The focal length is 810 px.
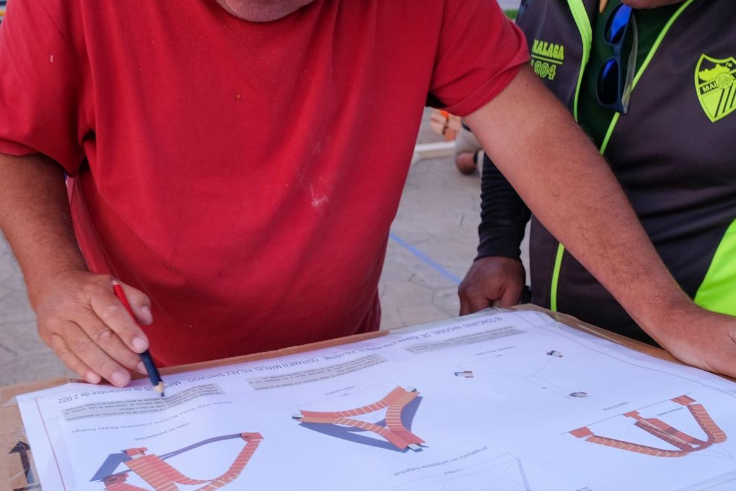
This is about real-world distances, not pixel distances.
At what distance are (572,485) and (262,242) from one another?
60 centimetres

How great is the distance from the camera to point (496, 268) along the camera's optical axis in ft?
5.65

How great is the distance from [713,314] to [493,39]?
543 mm

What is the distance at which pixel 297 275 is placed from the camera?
1.32m

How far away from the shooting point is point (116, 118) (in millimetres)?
1184

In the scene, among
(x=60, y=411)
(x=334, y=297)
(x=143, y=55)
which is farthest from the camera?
(x=334, y=297)

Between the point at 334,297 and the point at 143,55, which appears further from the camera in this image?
the point at 334,297

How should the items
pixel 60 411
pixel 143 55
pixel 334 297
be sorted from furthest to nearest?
1. pixel 334 297
2. pixel 143 55
3. pixel 60 411

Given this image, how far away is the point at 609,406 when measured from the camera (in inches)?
42.6

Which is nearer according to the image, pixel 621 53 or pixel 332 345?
pixel 332 345

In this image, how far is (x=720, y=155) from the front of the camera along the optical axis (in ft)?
4.70

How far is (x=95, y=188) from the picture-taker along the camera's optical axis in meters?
1.32

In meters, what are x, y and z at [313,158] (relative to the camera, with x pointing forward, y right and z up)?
(1.27, -0.09, 0.14)

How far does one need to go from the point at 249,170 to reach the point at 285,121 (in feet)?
0.31

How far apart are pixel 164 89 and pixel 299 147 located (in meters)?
0.22

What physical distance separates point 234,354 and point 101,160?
414 millimetres

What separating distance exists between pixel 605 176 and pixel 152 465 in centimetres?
83

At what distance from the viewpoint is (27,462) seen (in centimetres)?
86

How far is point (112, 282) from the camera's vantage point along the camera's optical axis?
1.12m

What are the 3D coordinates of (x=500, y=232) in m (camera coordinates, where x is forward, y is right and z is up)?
(1.78, 0.28, 0.03)

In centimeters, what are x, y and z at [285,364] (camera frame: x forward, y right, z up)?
(115, -12, -17)

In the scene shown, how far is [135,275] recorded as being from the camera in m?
1.35

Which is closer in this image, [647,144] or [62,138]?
[62,138]
